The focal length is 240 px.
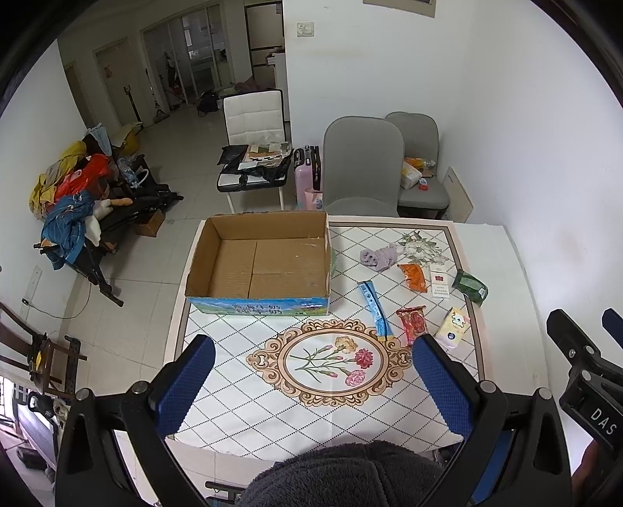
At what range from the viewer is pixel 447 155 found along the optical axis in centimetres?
119.8

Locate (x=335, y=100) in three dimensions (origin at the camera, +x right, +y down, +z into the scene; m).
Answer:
(0.125, -0.947, 1.133)

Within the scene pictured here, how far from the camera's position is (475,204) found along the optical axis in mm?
974

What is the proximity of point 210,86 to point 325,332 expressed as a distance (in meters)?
4.644

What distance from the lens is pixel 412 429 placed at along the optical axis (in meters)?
0.416

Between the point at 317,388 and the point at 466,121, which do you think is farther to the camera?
the point at 466,121

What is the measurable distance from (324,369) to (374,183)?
2.985 ft

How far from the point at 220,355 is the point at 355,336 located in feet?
1.085

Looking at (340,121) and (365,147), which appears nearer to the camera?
(340,121)

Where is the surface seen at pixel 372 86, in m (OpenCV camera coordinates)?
(0.330, -0.999, 1.031)

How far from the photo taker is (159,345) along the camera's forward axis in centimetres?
119.0

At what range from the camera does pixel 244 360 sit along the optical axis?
0.516 metres

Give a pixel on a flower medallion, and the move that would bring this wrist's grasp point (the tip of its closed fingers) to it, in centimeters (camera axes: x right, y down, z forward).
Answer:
(331, 359), offset (4.1, 18.0, 38.7)

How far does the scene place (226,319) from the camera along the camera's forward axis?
56.9 cm

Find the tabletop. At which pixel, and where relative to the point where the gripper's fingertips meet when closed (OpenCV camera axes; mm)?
(312, 406), offset (-3, 274, 330)

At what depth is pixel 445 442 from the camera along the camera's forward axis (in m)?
0.386

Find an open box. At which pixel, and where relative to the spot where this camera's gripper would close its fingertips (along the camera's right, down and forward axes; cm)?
(259, 265), offset (-14.8, -3.4, 51.3)

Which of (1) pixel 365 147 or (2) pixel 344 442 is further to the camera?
(1) pixel 365 147

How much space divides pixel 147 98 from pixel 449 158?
4.843m

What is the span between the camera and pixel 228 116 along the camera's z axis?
4.184 ft
